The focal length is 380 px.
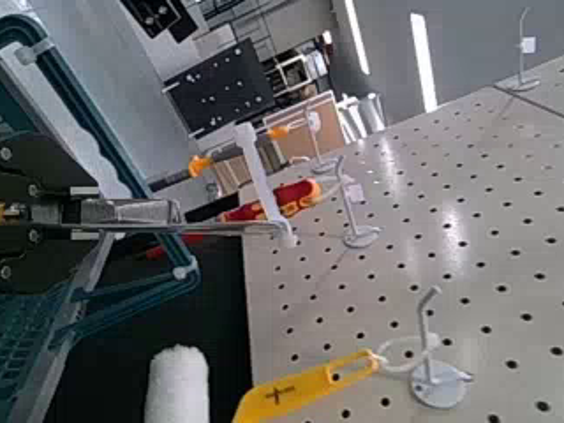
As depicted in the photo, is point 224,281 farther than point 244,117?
No

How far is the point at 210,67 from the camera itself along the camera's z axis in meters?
4.471

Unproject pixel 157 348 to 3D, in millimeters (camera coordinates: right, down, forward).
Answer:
(-131, 144, 391)

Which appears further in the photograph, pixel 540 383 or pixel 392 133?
pixel 392 133

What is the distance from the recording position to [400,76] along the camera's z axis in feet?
14.651

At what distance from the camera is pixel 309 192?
358 millimetres

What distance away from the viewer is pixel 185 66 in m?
4.674

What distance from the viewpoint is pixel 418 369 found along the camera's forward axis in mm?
277

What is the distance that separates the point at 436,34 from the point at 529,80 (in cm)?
349.9

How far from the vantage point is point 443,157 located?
47.2 centimetres

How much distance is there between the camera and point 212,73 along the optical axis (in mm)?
4504

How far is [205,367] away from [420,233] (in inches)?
9.44

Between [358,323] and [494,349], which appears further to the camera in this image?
[358,323]

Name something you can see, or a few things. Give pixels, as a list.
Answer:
- pliers (279, 205)

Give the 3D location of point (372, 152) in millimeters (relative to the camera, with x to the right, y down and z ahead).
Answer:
(124, -82, 538)

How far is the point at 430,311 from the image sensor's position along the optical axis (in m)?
0.315

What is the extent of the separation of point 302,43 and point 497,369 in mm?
6279

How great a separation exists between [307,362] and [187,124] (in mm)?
4549
